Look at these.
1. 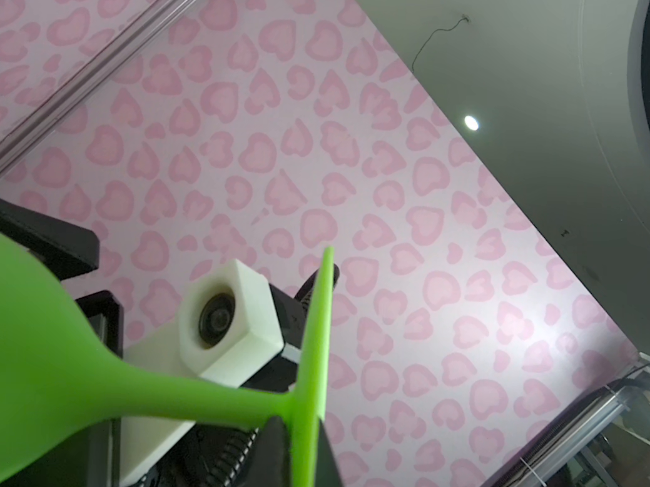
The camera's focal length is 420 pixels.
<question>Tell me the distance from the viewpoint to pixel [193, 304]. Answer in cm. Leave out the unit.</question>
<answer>16.8</answer>
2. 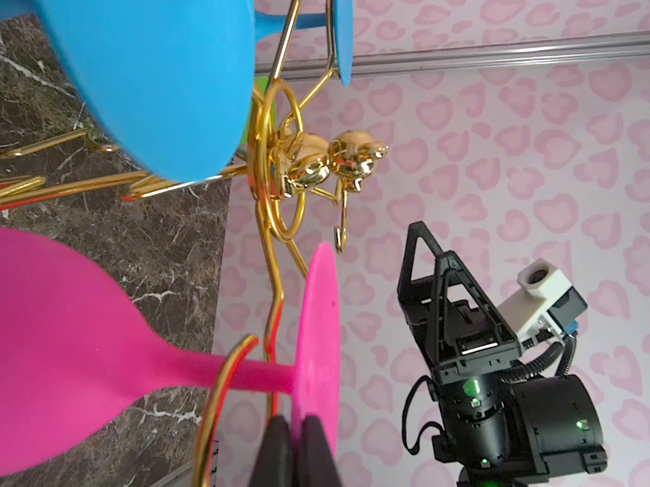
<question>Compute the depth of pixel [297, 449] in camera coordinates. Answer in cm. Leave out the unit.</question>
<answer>8.6</answer>
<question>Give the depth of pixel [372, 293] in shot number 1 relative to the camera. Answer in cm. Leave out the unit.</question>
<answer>81.8</answer>
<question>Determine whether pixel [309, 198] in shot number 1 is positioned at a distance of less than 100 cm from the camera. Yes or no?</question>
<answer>yes</answer>
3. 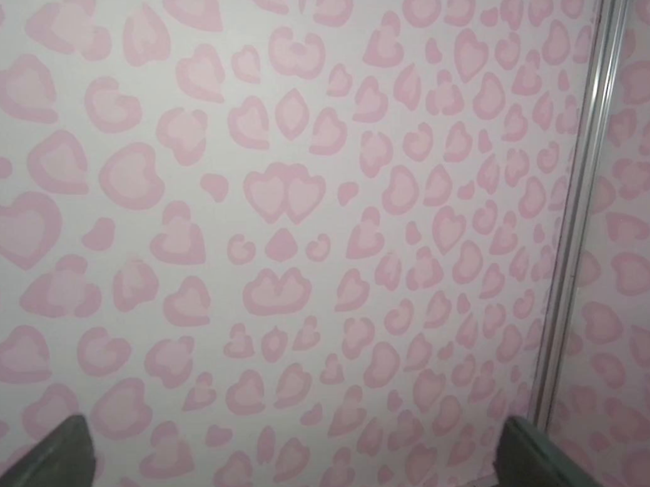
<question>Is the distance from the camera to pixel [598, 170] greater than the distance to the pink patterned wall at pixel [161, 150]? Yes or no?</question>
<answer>yes</answer>
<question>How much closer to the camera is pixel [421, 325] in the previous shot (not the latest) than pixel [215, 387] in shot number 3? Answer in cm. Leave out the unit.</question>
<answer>15.3</answer>
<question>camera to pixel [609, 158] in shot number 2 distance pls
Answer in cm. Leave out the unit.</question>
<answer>80.4</answer>
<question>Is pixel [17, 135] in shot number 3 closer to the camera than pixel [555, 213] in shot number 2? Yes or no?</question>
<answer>yes</answer>
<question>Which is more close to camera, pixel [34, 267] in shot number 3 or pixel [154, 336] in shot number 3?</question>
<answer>pixel [34, 267] in shot number 3</answer>
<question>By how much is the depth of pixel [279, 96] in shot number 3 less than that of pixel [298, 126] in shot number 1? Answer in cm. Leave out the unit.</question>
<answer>24.4</answer>
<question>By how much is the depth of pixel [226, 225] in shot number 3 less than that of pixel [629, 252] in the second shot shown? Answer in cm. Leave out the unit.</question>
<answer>25.5</answer>
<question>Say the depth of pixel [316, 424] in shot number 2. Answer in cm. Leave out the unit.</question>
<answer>9.2</answer>
